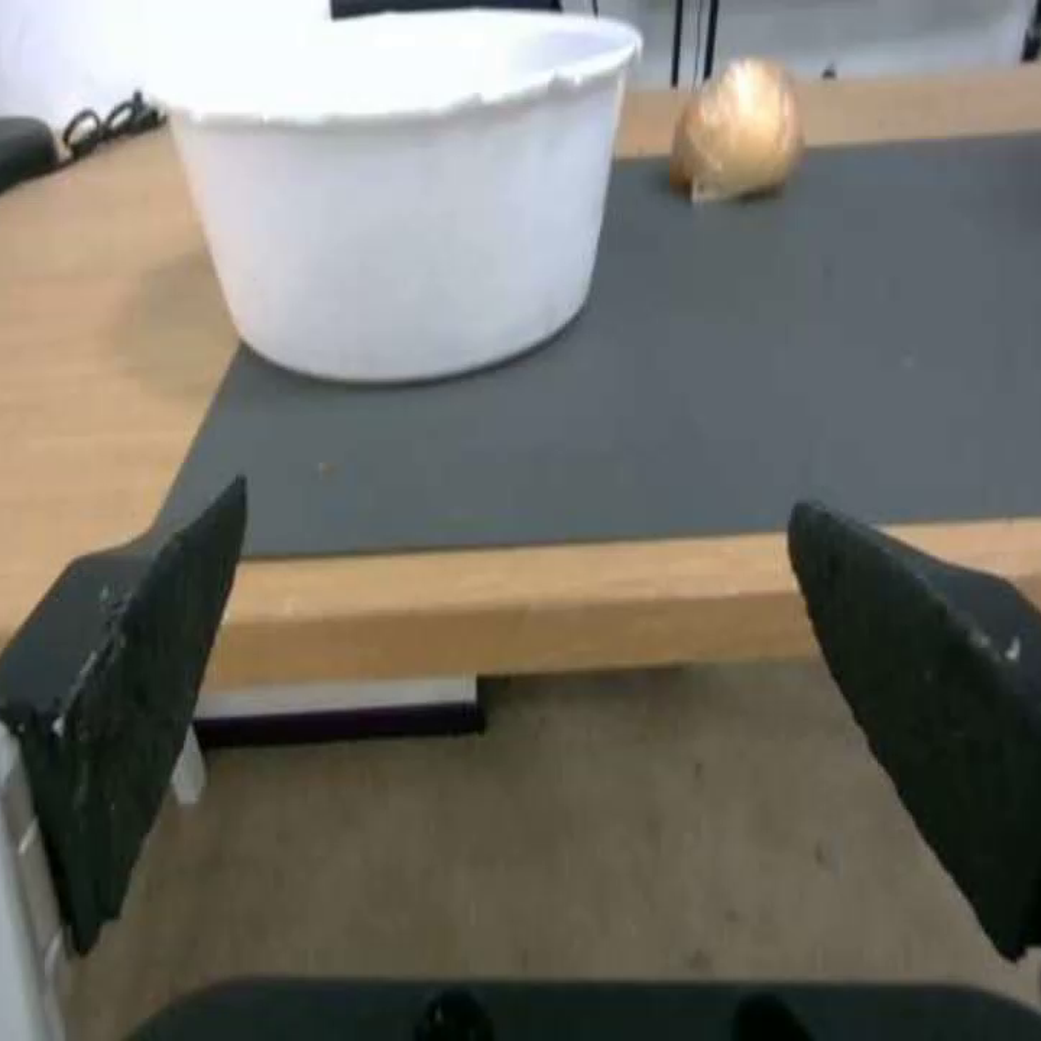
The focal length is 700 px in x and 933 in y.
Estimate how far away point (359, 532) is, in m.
0.26
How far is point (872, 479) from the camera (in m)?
0.26
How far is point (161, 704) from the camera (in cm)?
9.7
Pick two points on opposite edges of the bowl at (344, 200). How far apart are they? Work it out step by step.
True size ≈ 18.6 cm
Edges: (195, 209), (608, 186)
Size in the image = sqrt((608 - 195)^2 + (209 - 186)^2) = 414 px
